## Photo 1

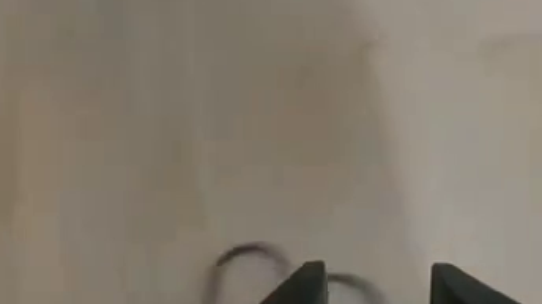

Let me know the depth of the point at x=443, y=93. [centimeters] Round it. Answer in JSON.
{"value_cm": 21}
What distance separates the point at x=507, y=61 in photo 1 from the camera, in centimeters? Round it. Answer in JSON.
{"value_cm": 21}
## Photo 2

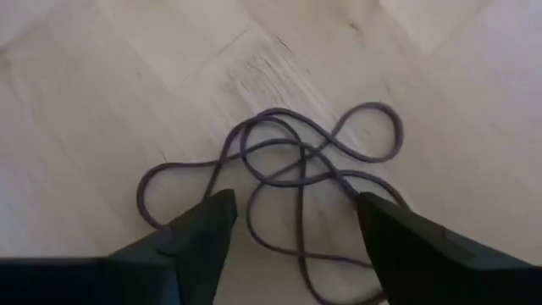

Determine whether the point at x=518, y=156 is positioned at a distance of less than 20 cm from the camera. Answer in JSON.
{"value": true}
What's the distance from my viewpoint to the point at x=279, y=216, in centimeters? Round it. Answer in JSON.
{"value_cm": 9}
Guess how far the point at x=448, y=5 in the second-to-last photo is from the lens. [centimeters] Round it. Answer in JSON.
{"value_cm": 23}
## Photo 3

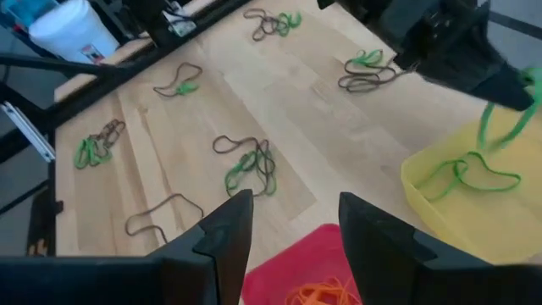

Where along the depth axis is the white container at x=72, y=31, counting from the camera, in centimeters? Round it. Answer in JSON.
{"value_cm": 191}
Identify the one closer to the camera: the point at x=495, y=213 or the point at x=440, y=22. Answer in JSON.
{"value": "point at x=440, y=22"}
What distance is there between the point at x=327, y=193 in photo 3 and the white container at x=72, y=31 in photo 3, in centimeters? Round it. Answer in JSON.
{"value_cm": 232}
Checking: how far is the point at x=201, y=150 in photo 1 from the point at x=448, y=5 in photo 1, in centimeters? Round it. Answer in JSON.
{"value_cm": 13}
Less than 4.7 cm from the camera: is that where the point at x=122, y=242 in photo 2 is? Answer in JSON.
{"value": false}
